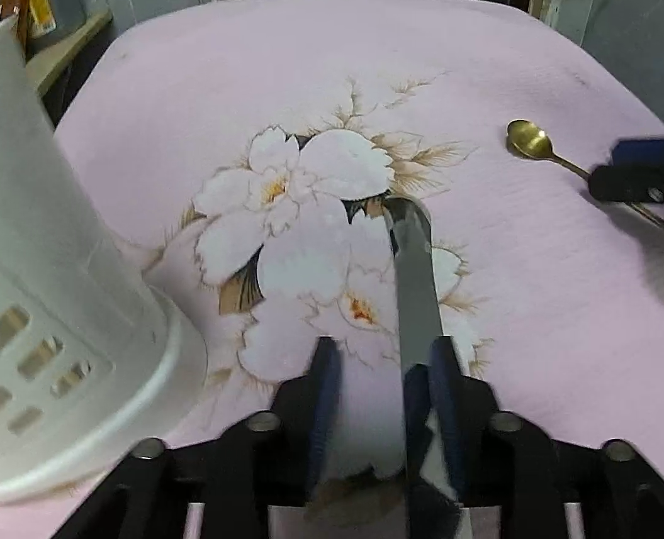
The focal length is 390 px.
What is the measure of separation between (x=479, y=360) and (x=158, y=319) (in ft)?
0.370

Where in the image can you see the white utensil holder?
(1,267)

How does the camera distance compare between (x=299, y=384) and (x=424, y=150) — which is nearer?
(x=299, y=384)

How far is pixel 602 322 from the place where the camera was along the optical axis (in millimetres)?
129

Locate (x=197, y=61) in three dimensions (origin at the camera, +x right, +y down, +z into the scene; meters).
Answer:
(-0.113, -0.163, 0.264)

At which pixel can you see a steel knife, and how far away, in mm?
(418, 292), 145 mm

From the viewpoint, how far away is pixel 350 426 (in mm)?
118

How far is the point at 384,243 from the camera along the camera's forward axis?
0.160 m

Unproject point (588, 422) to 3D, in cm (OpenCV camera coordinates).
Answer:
(9.1, 5.8, 10.9)

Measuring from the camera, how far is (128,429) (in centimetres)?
11.3

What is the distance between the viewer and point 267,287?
15.2cm

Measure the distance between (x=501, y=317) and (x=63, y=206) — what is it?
14.9cm

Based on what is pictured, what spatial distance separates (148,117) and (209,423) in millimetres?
209

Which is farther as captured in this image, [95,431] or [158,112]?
[158,112]

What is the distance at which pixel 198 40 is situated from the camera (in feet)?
0.942

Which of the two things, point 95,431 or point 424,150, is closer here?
point 95,431

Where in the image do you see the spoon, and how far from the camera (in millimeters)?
(530,138), 179 millimeters

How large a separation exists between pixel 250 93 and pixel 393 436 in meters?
0.218

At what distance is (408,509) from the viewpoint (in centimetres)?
9.7

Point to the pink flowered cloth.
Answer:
(316,91)

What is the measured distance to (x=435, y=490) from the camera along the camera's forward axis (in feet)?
0.324
